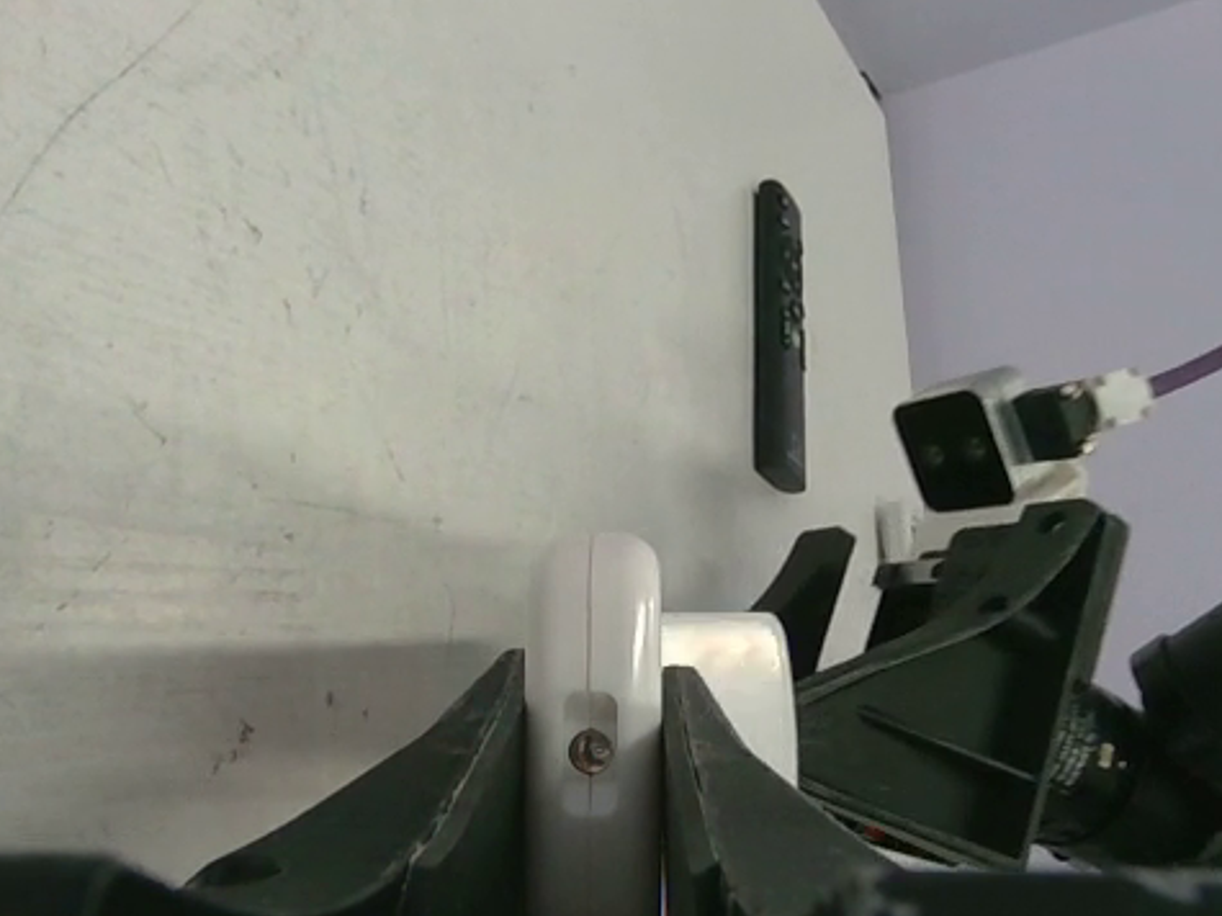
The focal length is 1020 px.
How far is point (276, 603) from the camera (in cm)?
20.9
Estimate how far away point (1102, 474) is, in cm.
72.5
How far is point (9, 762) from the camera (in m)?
0.16
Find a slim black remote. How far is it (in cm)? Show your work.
Position in the image: (778, 225)
Endpoints: (780, 186), (780, 490)
Span in pixels = 490 - 186 = 304 px
Actual span ≈ 15.2 cm
Depth = focal length · actual span / span in pixels = 1020 · 15.2 / 304 = 51.0 cm
